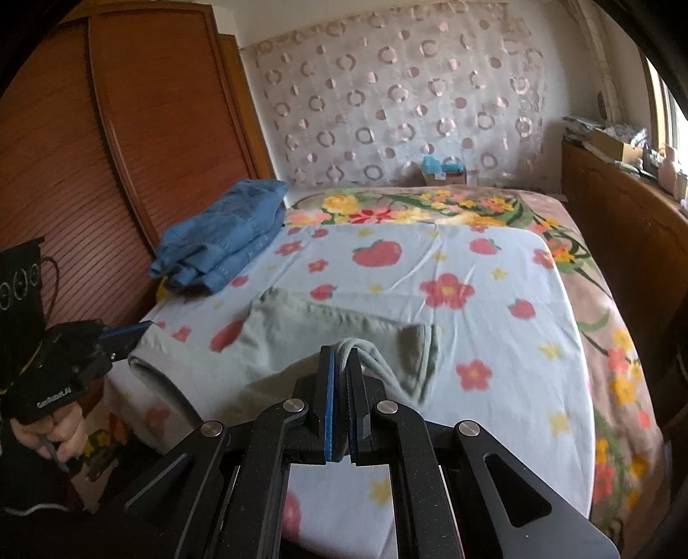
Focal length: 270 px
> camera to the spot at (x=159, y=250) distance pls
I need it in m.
Close to 0.422 meters.
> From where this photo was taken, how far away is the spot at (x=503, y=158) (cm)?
It's roughly 152.8 centimeters from the lens.
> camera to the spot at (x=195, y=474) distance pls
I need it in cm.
4.5 centimeters from the camera.
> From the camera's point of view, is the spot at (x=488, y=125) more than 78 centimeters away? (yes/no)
Yes.
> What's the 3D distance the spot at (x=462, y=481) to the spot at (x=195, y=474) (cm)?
Looks like 6.8 centimeters.
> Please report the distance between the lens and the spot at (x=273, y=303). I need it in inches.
Looks like 13.2 inches.
